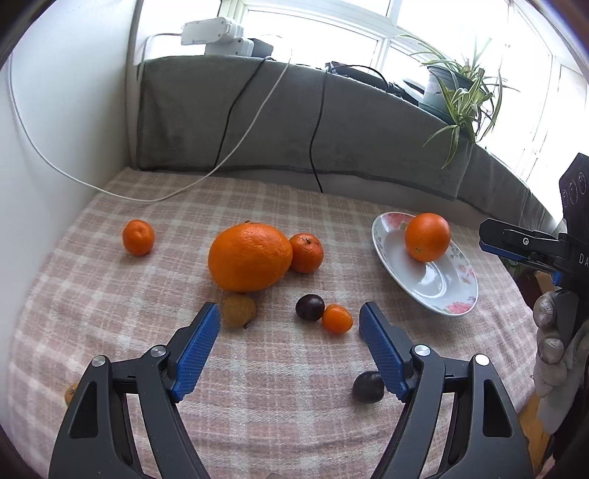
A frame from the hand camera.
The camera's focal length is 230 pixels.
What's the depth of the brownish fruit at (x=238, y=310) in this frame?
about 0.171m
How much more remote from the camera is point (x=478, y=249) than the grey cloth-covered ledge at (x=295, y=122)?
about 0.055m
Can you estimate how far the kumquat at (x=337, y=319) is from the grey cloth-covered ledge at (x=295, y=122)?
about 0.293m
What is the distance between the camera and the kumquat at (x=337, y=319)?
about 0.183m
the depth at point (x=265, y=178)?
about 0.386m
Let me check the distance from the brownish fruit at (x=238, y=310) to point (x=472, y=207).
about 0.598m
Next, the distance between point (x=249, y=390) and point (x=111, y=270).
about 0.177m
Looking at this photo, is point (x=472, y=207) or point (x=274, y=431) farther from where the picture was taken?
point (x=472, y=207)
